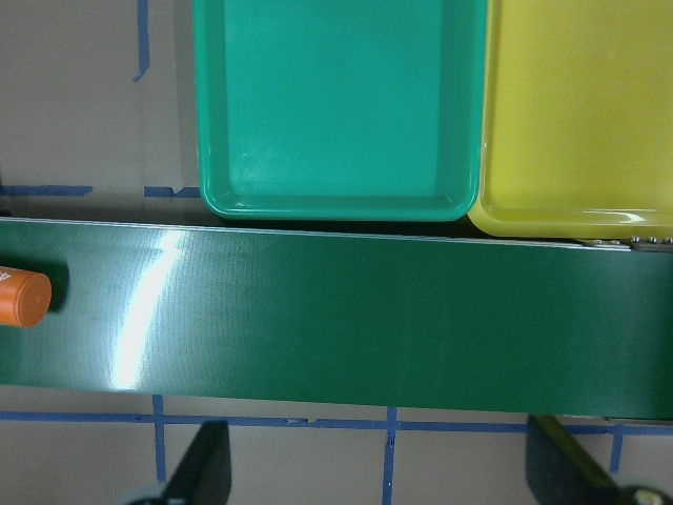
To get my fingers lined up with the orange cylinder, which way and how far do I move sideways? No need to be exact. Reply in plain English.
The left-right offset of the orange cylinder with respect to the end effector is 264 millimetres to the left.

How far forward must the end effector still travel before its fingertips draw even with the orange cylinder? No need to be exact. Reply in plain English.
The axial distance from the jaws to the orange cylinder is 231 millimetres.

Estimate the vertical offset, in the end effector's frame, from the end-effector axis to the orange cylinder. No need to be exact. Reply in plain English.
Viewed through the wrist-mounted camera, the orange cylinder is displaced vertically from the gripper's boresight by 2 millimetres up.

